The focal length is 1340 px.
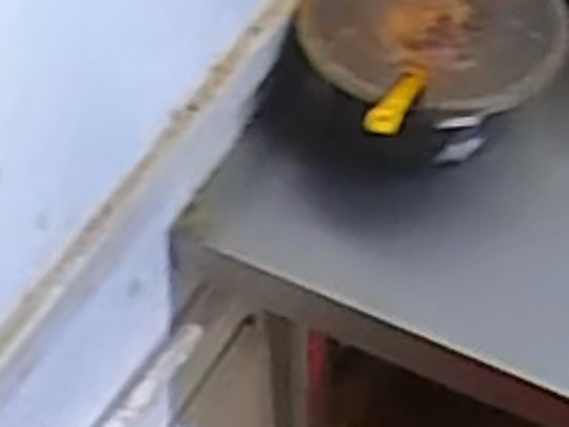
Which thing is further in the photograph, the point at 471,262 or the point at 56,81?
the point at 471,262

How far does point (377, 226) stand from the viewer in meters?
0.867

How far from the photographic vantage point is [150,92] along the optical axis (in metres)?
0.829

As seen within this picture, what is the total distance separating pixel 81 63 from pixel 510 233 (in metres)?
0.309

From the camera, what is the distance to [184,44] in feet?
2.676

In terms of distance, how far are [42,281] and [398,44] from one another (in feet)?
0.871

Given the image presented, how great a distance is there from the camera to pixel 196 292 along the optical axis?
0.885m

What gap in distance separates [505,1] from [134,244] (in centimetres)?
27.8

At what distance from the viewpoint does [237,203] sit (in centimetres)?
83.3

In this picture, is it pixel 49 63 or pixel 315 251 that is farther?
pixel 315 251

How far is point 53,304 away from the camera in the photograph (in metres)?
0.715

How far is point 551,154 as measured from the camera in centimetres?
87.4

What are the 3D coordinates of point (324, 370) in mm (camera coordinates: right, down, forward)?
(35, 136, 1155)

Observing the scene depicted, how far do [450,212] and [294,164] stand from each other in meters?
0.109

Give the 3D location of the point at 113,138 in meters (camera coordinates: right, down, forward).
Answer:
(-0.107, -0.047, 0.845)

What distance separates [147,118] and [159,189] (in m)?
0.074

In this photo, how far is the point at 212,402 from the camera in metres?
1.020

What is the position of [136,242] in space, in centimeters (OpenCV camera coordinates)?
(-8.7, 1.7, 79.2)

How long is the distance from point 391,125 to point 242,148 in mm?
151

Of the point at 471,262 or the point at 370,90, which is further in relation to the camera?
the point at 471,262

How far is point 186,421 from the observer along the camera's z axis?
102.2 cm
